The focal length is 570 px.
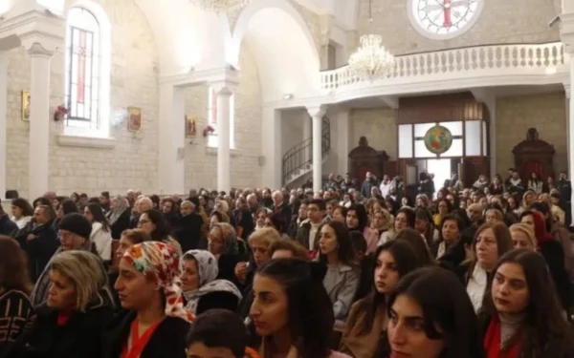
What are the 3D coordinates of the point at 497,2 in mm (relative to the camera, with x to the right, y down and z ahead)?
(7408, -6215, 19938)

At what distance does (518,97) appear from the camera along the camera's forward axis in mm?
19453

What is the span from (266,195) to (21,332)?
10101mm

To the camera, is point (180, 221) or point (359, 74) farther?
point (359, 74)

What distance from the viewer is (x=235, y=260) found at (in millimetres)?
4949

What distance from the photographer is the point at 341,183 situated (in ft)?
58.1

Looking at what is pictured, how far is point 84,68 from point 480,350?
15108 mm

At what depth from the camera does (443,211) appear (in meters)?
8.41

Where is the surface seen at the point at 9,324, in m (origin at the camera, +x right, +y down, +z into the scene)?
(-1.42, 0.74, 2.91)

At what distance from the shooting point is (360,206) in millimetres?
6508

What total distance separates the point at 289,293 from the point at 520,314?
43.3 inches

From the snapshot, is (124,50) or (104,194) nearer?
(104,194)

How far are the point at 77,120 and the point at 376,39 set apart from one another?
8422mm

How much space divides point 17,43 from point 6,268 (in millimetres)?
10098

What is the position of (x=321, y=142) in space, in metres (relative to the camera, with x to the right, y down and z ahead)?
(1.33, -1.38, 21.58)

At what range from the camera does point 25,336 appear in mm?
2818

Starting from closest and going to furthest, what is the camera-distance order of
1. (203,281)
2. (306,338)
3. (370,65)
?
1. (306,338)
2. (203,281)
3. (370,65)

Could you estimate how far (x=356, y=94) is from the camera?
17797mm

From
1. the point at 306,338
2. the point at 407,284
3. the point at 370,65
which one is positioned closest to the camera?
the point at 407,284

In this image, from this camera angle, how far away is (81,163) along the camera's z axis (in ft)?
48.4

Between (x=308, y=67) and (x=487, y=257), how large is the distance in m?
16.3

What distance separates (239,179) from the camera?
65.8 feet
